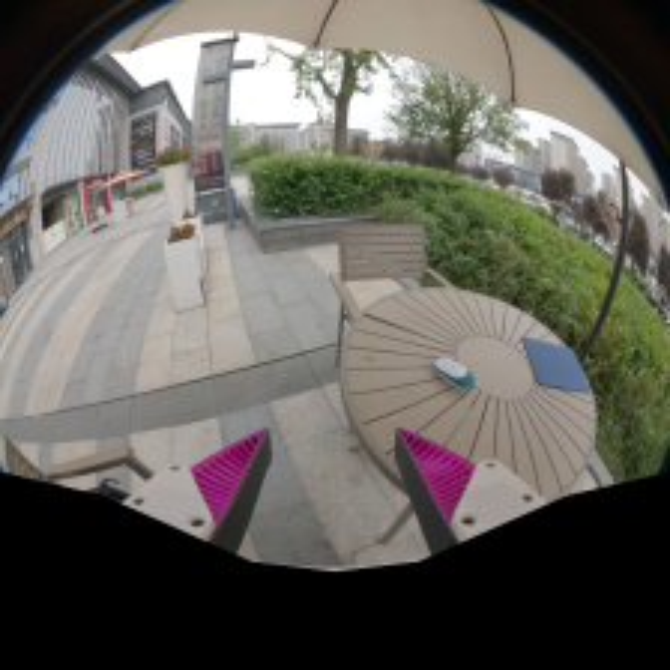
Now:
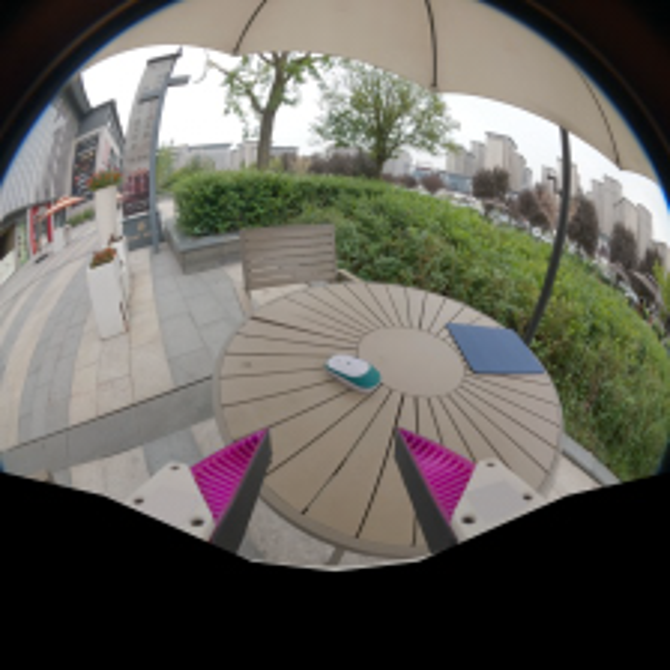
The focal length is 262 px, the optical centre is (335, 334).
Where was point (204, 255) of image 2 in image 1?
[284, 236]
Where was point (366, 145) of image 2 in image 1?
[440, 136]
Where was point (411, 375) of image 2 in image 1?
[494, 381]
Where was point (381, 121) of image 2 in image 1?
[453, 113]
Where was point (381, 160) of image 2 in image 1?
[456, 152]
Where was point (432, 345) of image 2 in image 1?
[510, 356]
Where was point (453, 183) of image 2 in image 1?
[522, 180]
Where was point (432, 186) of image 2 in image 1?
[503, 181]
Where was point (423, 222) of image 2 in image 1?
[499, 225]
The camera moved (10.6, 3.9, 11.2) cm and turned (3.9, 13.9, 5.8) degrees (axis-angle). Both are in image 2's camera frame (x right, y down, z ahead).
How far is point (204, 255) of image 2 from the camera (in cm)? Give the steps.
In image 1: (284, 236)
Lens distortion: too large to triangulate
Estimated depth ≈ 273.6 cm
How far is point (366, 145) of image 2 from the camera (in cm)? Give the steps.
In image 1: (440, 136)
Lens distortion: too large to triangulate
Estimated depth ≈ 484.8 cm
